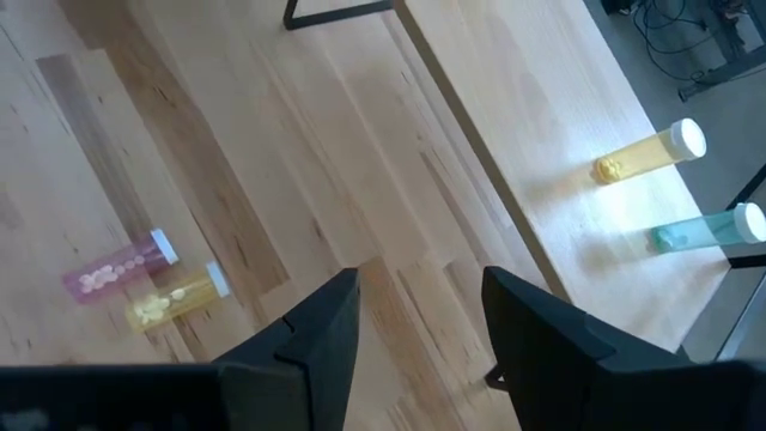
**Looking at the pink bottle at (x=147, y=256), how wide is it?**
2.3 centimetres

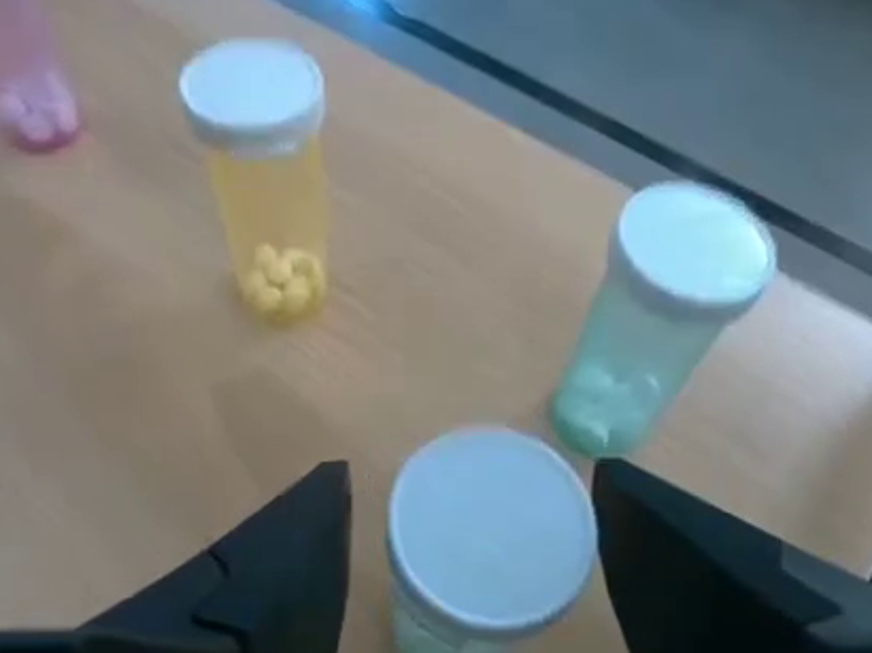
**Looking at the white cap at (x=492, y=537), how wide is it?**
2.5 centimetres

